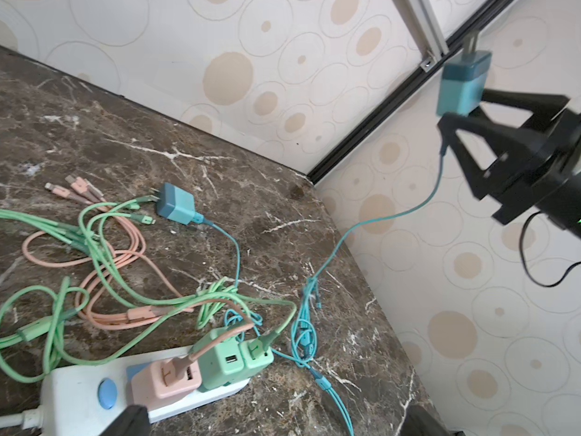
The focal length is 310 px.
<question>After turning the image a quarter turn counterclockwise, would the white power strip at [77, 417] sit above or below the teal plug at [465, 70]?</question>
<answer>Below.</answer>
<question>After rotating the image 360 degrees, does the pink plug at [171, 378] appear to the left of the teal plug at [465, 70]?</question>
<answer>Yes.</answer>
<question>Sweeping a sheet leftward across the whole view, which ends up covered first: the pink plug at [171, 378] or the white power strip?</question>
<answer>The pink plug.</answer>
